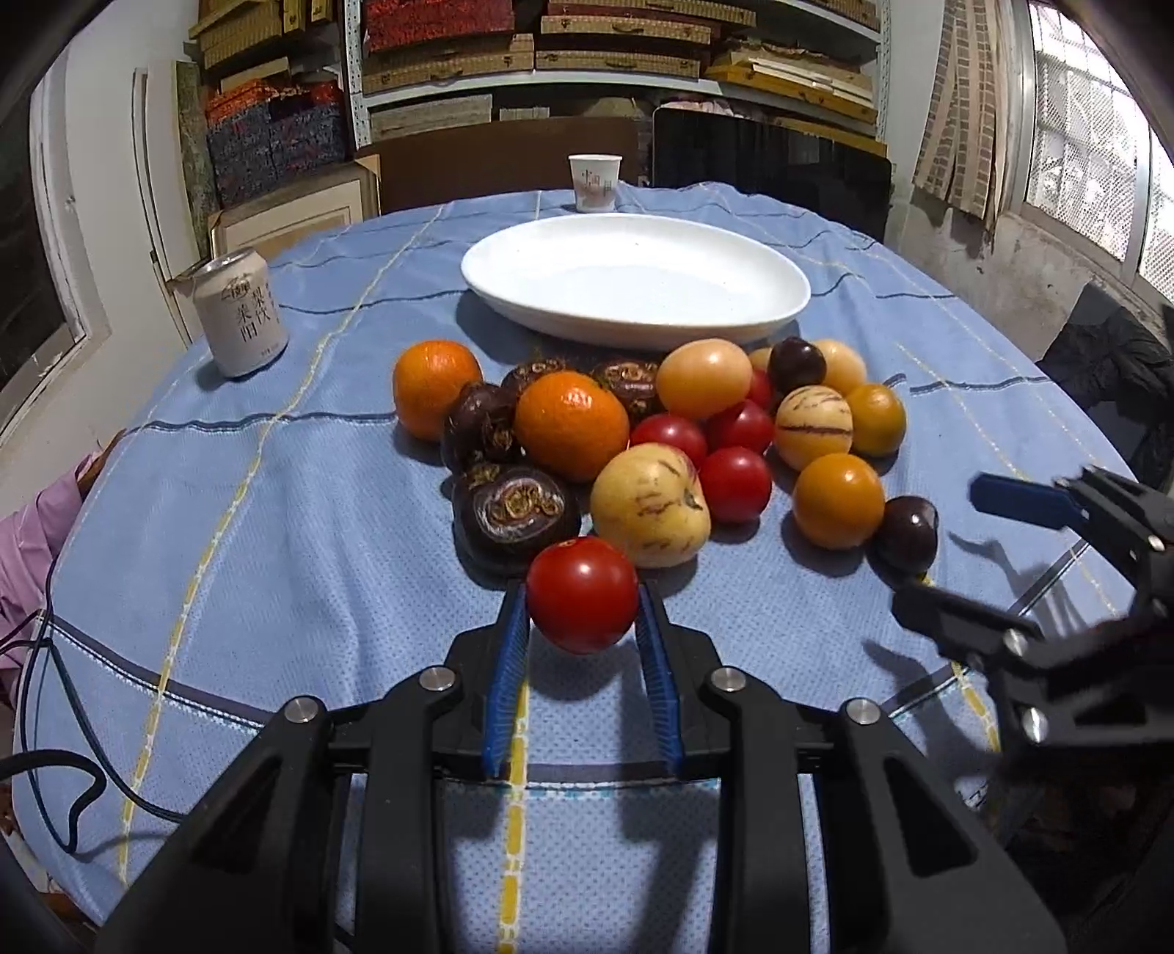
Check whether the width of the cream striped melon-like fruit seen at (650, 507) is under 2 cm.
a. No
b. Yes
a. No
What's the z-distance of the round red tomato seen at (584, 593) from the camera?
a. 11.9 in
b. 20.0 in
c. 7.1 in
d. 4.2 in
d. 4.2 in
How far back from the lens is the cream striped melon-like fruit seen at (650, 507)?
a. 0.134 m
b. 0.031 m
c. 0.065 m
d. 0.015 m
a. 0.134 m
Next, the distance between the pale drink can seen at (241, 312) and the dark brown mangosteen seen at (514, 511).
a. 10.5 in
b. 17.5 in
a. 10.5 in
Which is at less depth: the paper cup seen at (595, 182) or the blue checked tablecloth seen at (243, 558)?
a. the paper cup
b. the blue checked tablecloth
b. the blue checked tablecloth
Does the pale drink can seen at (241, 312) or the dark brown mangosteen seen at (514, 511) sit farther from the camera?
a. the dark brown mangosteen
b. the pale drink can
b. the pale drink can
